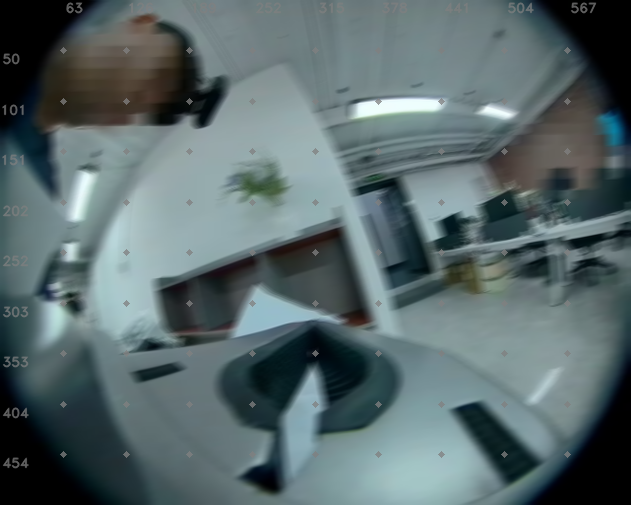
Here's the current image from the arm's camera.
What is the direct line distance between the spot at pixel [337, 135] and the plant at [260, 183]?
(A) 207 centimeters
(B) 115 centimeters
A
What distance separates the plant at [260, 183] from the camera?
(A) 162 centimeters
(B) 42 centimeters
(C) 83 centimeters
B
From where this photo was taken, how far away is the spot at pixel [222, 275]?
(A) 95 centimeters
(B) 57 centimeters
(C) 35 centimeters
B
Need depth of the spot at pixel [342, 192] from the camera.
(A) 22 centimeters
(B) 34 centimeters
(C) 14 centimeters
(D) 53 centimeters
D
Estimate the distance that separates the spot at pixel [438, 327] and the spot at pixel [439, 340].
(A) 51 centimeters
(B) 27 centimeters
B
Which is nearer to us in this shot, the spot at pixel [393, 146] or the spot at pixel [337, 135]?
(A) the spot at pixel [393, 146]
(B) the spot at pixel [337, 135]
B
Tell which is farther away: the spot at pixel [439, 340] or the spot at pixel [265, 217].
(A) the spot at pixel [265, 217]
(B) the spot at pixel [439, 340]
B
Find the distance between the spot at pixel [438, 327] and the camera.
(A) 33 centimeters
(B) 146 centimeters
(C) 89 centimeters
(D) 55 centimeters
B
